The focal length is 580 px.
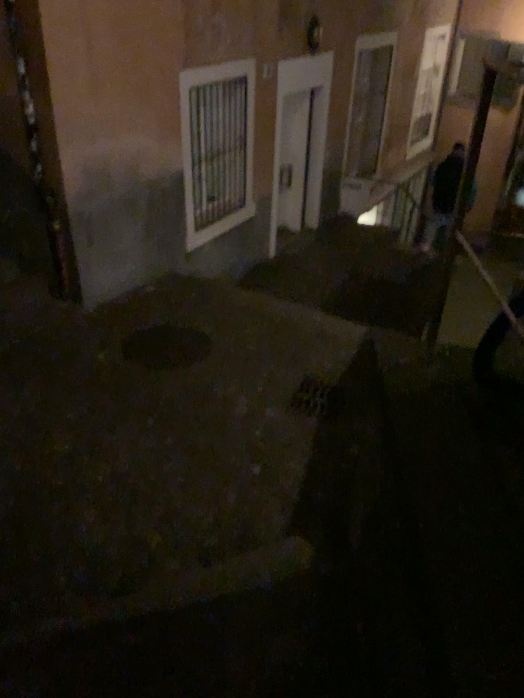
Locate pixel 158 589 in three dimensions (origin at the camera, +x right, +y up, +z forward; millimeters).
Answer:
(-474, -1144, 2688)

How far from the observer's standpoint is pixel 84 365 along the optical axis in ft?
14.8

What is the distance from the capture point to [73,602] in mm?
2629

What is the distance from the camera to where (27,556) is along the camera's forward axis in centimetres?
292

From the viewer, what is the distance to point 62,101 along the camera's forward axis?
178 inches

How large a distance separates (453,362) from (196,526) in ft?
5.94

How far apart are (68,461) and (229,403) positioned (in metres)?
1.17

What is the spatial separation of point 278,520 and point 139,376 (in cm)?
177

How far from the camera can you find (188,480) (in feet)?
11.4

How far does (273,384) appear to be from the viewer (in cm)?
443

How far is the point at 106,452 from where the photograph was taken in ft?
12.0

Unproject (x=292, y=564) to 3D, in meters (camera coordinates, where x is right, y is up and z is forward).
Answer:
(0.14, -1.01, 2.64)

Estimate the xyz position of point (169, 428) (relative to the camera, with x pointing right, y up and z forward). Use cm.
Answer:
(-61, -58, 390)

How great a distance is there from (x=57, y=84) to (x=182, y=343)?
2.21m

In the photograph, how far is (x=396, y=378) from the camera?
185 cm

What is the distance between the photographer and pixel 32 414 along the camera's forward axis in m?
3.95
